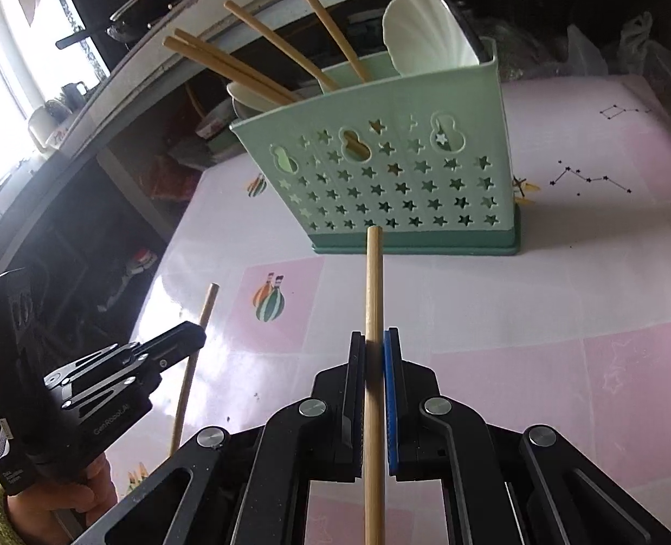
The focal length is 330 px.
Prompt: Is the spot at column 174, row 235 nearer to the camera than the counter at column 614, row 285, or the other way round?
Response: the counter at column 614, row 285

Prompt: Check whether the white spoon at column 425, row 38 lies at a greater depth than the holder at column 398, row 182. (Y/N)
Response: N

Prompt: Looking at this photo, would you say the spot at column 159, row 157 is nearer to the camera than the spot at column 356, row 50? (Y/N)
Response: N

Prompt: Find the distance between the spot at column 520, row 87 and the camera.
Response: 33.7 cm

Prompt: What is the true 3D distance from the white spoon at column 425, row 38 to the holder at column 398, row 182?
Response: 9.6 cm

Prompt: what is distance of the spot at column 161, row 317 to the camera
Response: 36.4 cm

Prompt: In this picture, how far from the camera is the spot at column 499, row 386?
Response: 16.9 cm

